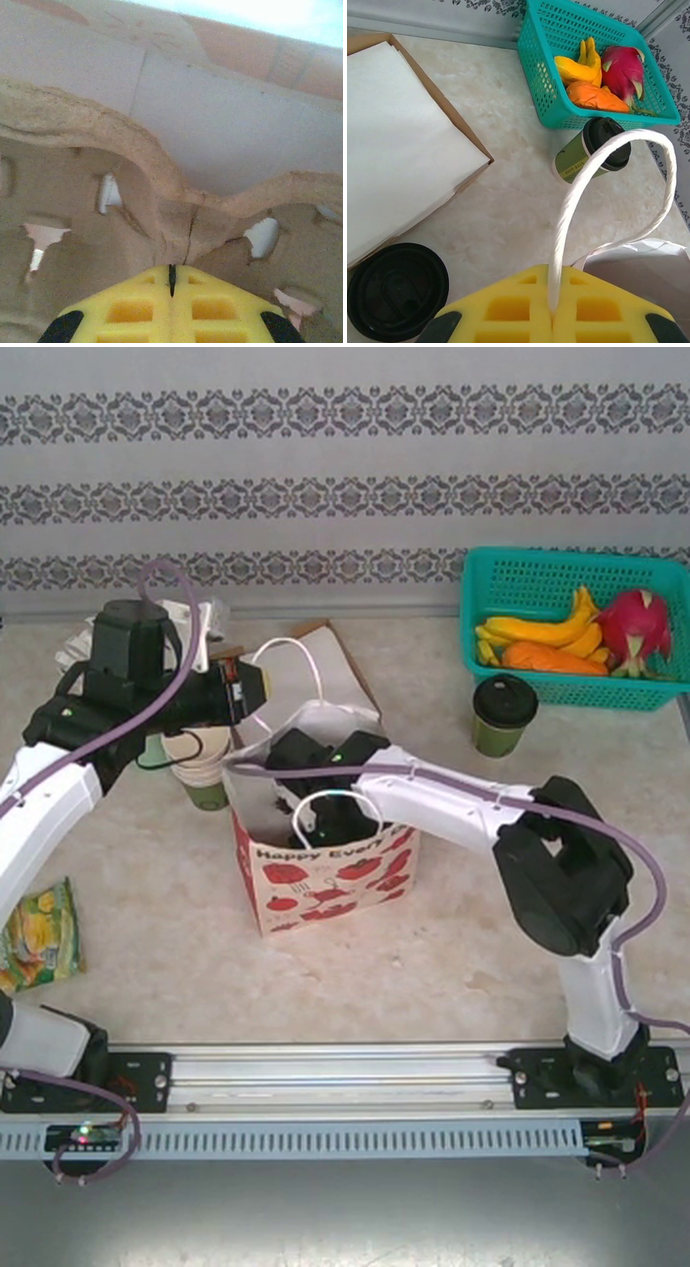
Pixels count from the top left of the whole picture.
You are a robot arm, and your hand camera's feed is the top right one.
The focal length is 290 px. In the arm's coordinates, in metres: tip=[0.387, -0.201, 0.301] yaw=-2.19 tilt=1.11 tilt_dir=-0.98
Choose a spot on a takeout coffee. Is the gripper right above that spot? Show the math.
Takeout coffee: at (572, 151)
Going straight down, the gripper lands at: (393, 324)
Offset right in the image ≈ 0.184 m
Offset up in the image ≈ 0.248 m
Image right, in the arm's axes = (cos(yaw), sin(yaw)) = (cos(-2.19), sin(-2.19)) = (-0.580, -0.814)
Image up, in the arm's axes = (-sin(yaw), cos(yaw)) = (0.814, -0.580)
Move = offset right · image right + offset up · image up = 0.184 · (-0.580, -0.814) + 0.248 · (0.814, -0.580) = (0.095, -0.294) m
Target = tip + move = (0.387, -0.201) + (0.095, -0.294) = (0.482, -0.495) m
Length of the move = √(0.095² + (-0.294)²) = 0.309 m
Lined up (within 0.02 m)? 0.309 ≥ 0.02, so no
